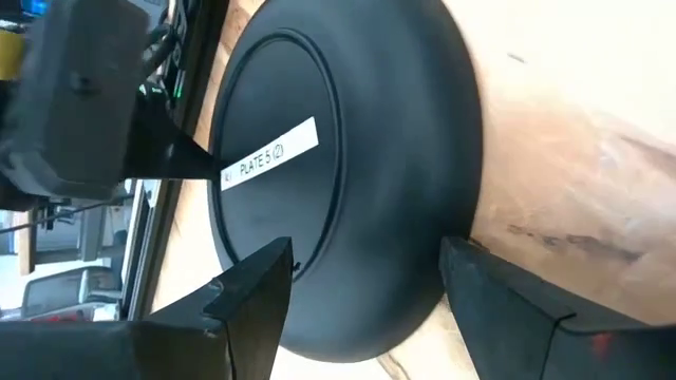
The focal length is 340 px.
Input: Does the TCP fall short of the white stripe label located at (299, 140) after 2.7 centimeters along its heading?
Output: yep
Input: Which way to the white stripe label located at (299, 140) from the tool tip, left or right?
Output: The white stripe label located at (299, 140)? left.
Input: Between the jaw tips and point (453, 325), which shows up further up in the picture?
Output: In the picture, the jaw tips appear further up.
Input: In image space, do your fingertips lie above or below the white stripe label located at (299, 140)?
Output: The fingertips appear below the white stripe label located at (299, 140) in the picture.
